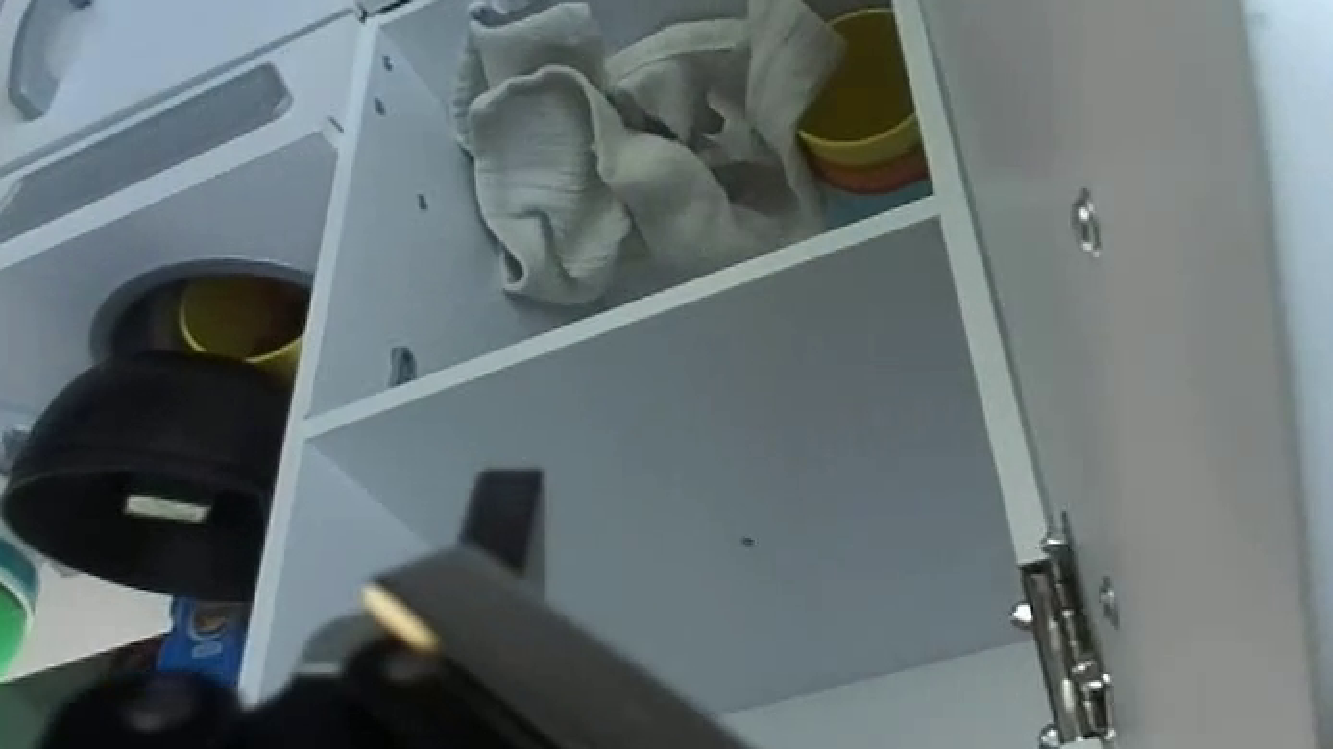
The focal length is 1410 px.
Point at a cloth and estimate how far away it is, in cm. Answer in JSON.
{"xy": [630, 148], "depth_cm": 66.4}
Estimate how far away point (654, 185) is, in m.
0.67
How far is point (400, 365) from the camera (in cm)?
56.6
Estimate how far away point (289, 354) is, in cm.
70.0
